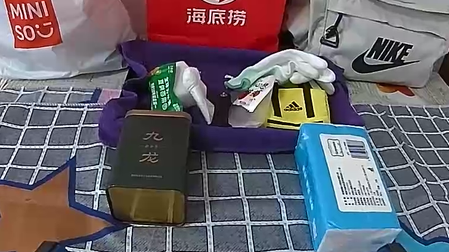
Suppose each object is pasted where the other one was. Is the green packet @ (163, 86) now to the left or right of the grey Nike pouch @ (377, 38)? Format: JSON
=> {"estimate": "right"}
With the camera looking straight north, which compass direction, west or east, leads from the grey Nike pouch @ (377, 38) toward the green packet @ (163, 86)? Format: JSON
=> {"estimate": "west"}
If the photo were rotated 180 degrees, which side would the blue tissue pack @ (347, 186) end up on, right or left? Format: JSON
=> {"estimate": "left"}
